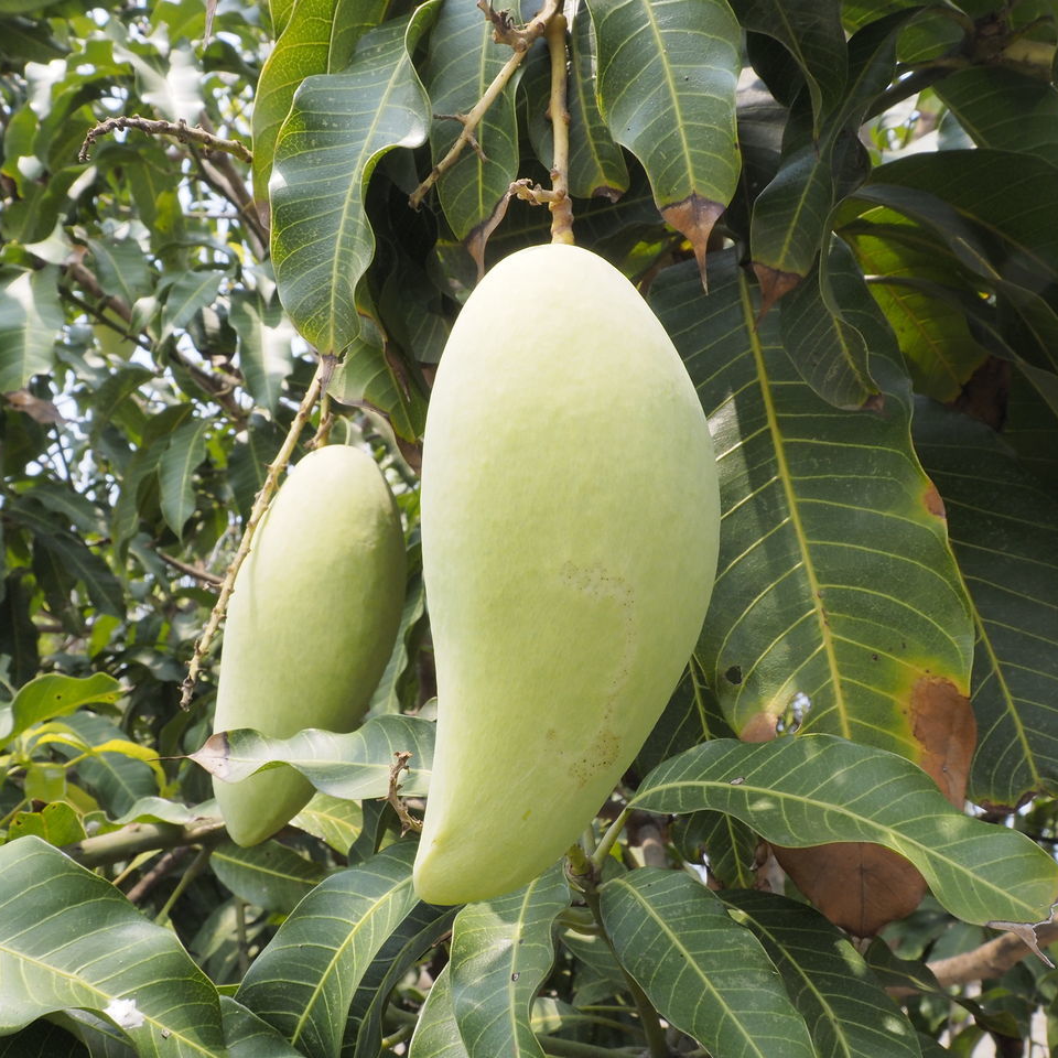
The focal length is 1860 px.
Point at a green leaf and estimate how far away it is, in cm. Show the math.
Position in the image: (816, 538)
Edges: (714, 262), (899, 754)
Span in pixels = √((899 - 714)² + (754 - 262)²) = 526 px
Real span ≈ 16.2 cm
Distance = focal length · real span / span in pixels = 1860 · 16.2 / 526 = 57.3 cm
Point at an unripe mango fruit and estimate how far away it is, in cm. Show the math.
Position in the image: (556, 560)
Edges: (510, 887), (590, 256)
Span in pixels = √((590 - 510)² + (887 - 256)²) = 636 px
Real span ≈ 15.7 cm
Distance = focal length · real span / span in pixels = 1860 · 15.7 / 636 = 45.9 cm
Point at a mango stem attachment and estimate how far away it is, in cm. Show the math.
Position in the image: (251, 525)
Edges: (181, 705), (327, 356)
Span in pixels = √((327 - 181)² + (705 - 356)²) = 378 px
Real span ≈ 12.5 cm
Distance = focal length · real span / span in pixels = 1860 · 12.5 / 378 = 61.5 cm
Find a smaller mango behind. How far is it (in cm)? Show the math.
Position in the image: (308, 623)
Edges: (246, 842), (358, 450)
Span in pixels = √((358 - 246)² + (842 - 450)²) = 408 px
Real span ≈ 13.5 cm
Distance = focal length · real span / span in pixels = 1860 · 13.5 / 408 = 61.5 cm
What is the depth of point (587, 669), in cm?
45.3
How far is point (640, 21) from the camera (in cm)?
53.2
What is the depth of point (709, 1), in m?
0.530
